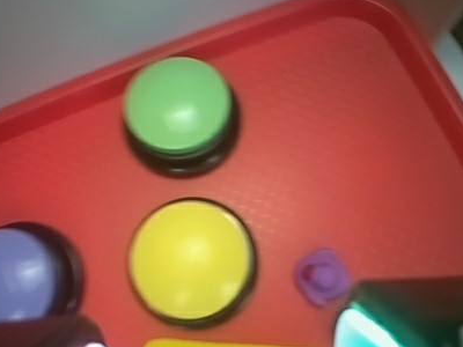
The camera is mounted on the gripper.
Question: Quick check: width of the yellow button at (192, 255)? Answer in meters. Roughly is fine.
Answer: Approx. 0.08 meters.

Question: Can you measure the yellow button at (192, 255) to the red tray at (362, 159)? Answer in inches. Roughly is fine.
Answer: Approx. 6 inches.

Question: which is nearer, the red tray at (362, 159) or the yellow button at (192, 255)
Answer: The yellow button.

